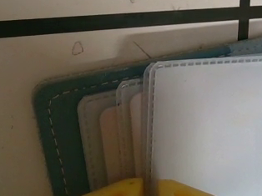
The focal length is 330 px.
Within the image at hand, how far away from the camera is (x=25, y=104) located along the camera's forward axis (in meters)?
0.084

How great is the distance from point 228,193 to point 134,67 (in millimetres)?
50

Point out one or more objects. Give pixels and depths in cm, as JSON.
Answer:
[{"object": "teal card holder", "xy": [53, 124], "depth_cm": 8.7}]

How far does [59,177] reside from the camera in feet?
0.305

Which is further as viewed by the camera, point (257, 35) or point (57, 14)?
point (257, 35)

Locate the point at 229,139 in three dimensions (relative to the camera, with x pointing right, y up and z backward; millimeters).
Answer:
(29, -12, -97)

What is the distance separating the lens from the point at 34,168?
9.1 cm

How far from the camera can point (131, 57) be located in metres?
0.090

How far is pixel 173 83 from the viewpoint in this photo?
88 millimetres

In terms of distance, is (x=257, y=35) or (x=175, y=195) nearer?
(x=175, y=195)

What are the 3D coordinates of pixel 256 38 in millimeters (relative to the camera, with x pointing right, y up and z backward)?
(40, 19, -102)

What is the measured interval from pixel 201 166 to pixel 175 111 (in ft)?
0.065

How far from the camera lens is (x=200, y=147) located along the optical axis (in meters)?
0.095

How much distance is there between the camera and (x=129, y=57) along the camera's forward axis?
9.0 centimetres

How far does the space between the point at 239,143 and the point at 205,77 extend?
0.078ft

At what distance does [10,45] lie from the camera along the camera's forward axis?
79 mm

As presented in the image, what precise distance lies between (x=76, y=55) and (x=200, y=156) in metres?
0.045
